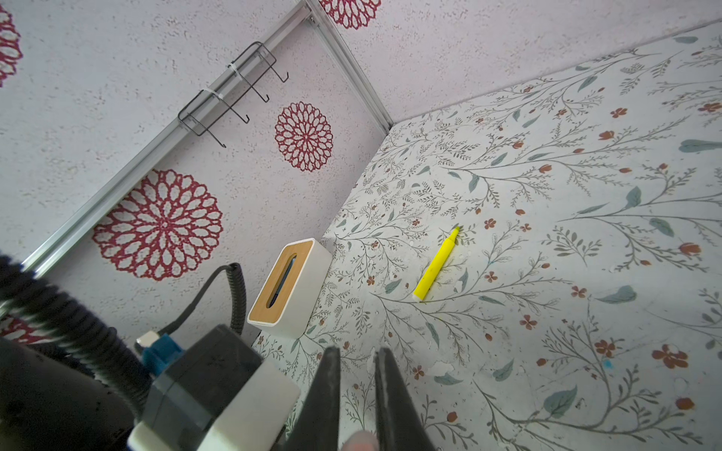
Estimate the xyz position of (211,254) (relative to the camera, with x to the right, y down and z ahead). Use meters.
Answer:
(-0.328, 0.074, 0.563)

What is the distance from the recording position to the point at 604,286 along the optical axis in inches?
9.46

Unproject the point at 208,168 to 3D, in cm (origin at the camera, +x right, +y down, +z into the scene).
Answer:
(-32.7, -10.2, 54.7)

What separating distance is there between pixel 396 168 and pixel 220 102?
409 millimetres

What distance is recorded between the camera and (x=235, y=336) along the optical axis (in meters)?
0.108

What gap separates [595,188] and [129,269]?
750 mm

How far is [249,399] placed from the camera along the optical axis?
3.68 inches

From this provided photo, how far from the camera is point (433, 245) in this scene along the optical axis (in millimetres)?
400

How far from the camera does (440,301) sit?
0.338m

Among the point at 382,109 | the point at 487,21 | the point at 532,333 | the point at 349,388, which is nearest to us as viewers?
the point at 349,388

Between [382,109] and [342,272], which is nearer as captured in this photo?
[342,272]

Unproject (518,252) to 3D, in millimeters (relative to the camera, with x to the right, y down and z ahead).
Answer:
(197, 39, 310)

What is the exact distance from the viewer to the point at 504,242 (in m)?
0.330

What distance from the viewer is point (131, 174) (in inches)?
17.85

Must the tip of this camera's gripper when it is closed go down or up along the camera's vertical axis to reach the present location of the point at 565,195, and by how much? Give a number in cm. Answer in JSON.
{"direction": "up", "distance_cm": 7.8}

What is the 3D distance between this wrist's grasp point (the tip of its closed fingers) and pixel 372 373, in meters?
0.285

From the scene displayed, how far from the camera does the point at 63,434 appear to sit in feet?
0.405

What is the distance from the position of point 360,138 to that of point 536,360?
683 millimetres

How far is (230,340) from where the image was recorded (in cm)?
10.6

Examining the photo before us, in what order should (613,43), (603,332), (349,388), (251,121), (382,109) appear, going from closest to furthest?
(349,388) < (603,332) < (613,43) < (251,121) < (382,109)

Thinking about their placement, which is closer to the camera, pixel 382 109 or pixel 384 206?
pixel 384 206

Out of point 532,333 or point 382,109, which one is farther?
point 382,109

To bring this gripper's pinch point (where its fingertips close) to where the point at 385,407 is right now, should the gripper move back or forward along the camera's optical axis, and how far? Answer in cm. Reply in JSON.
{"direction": "back", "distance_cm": 3.0}

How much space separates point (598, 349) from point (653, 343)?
0.035 metres

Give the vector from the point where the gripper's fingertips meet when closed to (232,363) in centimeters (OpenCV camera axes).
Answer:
(-4.9, 0.3, 0.5)

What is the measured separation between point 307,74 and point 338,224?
38.7 centimetres

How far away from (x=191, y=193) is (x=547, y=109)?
68.5 centimetres
